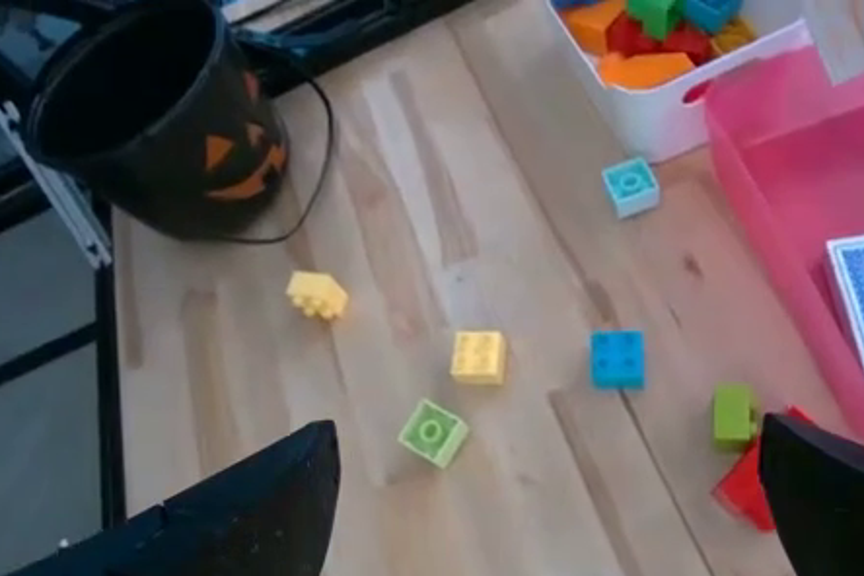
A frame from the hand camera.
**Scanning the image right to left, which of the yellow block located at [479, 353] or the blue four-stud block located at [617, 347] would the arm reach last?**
the yellow block

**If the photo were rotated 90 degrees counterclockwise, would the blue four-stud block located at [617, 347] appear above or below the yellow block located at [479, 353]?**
above

